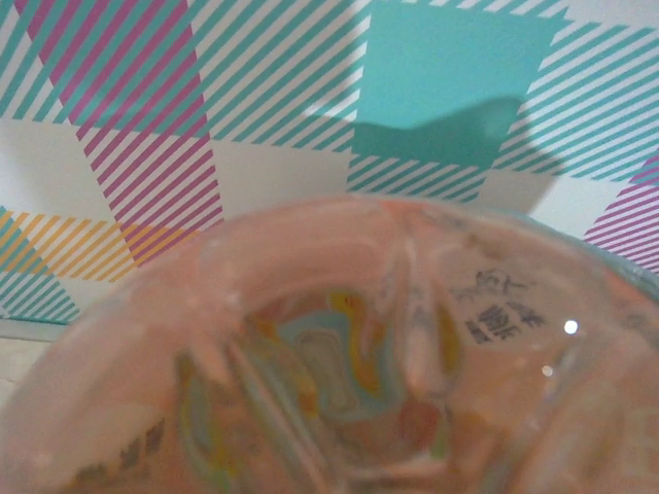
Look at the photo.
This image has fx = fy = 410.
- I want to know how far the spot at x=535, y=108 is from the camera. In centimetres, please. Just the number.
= 21.9
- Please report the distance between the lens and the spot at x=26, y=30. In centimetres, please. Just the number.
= 20.6
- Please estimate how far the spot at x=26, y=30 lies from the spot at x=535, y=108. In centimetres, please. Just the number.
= 27.1
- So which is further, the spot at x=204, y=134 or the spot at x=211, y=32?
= spot at x=204, y=134
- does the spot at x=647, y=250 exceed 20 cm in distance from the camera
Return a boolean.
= true
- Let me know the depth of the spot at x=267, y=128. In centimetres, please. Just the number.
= 24.1
